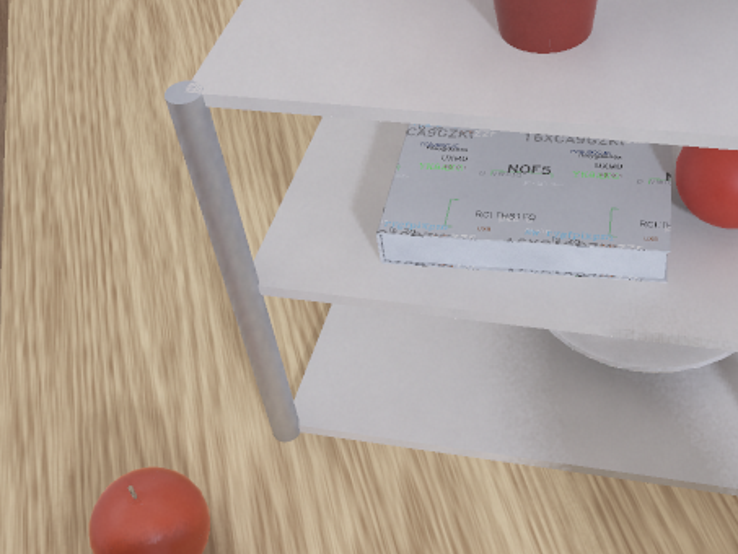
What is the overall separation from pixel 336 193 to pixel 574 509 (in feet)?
0.80

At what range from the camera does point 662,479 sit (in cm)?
64.4

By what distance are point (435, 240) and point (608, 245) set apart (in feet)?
0.31

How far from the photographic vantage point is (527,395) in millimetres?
699

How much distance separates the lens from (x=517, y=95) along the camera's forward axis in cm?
48.2

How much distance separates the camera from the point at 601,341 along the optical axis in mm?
715

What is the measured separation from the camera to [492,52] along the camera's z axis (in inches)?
19.99

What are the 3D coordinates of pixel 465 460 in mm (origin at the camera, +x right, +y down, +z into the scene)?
(62, 118, 679)

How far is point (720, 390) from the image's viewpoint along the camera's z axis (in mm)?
681

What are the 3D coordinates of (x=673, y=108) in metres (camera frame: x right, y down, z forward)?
(0.137, -0.076, 0.462)

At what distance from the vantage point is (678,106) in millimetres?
463

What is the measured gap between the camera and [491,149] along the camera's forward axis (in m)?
0.63

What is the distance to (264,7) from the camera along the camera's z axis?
1.838 feet

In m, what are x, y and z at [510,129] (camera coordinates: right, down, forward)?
(0.065, -0.067, 0.476)
